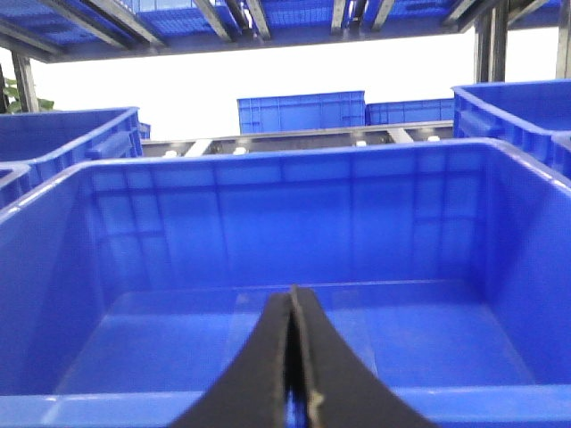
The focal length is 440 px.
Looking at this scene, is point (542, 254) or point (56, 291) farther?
point (56, 291)

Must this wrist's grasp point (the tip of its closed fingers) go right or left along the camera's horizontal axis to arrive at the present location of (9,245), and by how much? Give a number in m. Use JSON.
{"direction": "left", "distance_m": 0.210}

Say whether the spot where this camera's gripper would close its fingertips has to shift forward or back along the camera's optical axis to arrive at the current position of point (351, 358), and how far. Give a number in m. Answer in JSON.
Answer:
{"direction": "back", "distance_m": 0.036}

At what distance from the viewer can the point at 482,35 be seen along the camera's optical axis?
1.634 meters

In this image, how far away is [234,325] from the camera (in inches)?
17.04

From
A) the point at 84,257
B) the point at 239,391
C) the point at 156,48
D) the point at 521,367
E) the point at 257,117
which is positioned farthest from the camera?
the point at 156,48

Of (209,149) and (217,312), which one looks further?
(209,149)

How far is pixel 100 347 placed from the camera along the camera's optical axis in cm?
41.7

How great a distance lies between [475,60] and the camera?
1.679 m

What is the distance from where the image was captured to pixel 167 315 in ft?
1.489

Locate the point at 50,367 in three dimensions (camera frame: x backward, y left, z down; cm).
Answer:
(-36.7, 19.9, 13.6)

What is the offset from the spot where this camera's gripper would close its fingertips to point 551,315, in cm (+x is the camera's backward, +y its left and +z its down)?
(-20.6, -19.2, 4.9)

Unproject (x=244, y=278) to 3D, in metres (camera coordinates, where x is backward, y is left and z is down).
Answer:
(-0.478, 0.048, 0.081)

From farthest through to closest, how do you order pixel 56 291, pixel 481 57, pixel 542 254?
1. pixel 481 57
2. pixel 56 291
3. pixel 542 254

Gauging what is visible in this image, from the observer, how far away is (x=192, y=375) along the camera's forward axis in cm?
37.8

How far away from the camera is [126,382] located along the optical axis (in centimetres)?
37.6

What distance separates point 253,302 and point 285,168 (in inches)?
5.80

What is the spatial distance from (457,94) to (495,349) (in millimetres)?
409

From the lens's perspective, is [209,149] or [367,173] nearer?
[367,173]

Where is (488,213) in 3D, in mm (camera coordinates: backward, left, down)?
(-419, -190, 9)

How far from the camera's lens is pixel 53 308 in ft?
1.239

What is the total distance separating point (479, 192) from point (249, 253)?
23.9 centimetres

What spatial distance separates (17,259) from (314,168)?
26.1 cm

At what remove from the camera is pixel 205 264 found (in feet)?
1.554

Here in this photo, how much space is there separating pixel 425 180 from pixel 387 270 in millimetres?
106

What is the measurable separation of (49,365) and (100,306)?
0.299 ft

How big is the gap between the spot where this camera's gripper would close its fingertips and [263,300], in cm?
35.4
